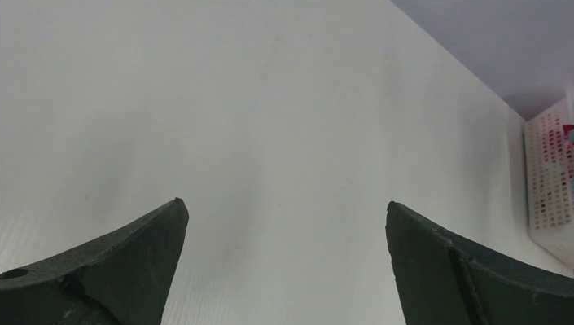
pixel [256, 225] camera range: 0.341 m
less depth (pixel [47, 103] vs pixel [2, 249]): Pixel [2, 249]
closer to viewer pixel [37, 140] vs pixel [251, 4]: Pixel [37, 140]
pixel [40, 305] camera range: 0.061 m
